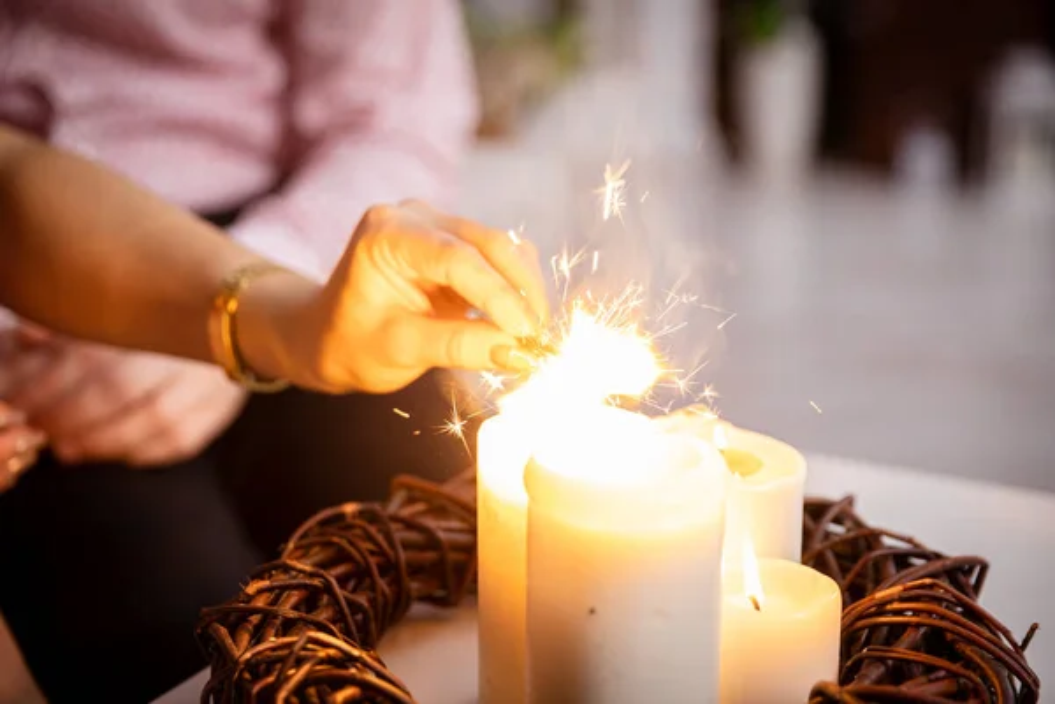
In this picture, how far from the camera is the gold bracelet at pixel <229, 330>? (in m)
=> approx. 0.776 m
